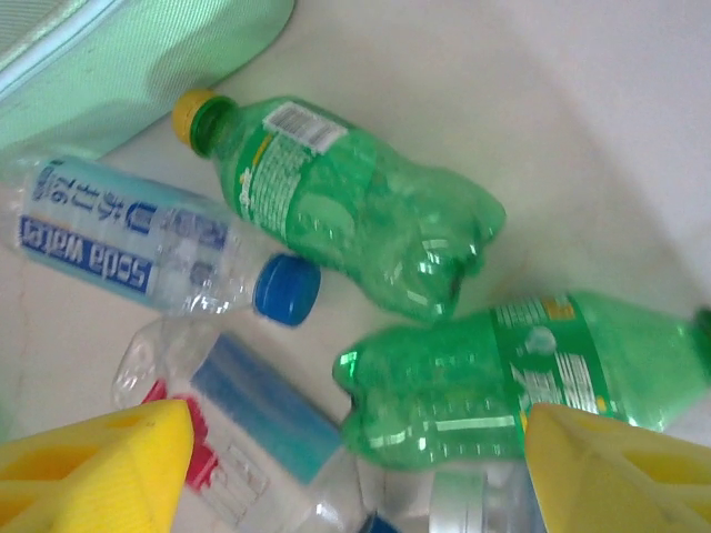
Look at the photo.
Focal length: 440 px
Along the camera's viewing axis, the mint-green case located at (111, 56) is 0.18 meters out.
The point at (430, 46) has a depth from the camera of 0.20 meters.
Between the point at (372, 435) and the point at (427, 158), the object deeper in the scene is the point at (427, 158).
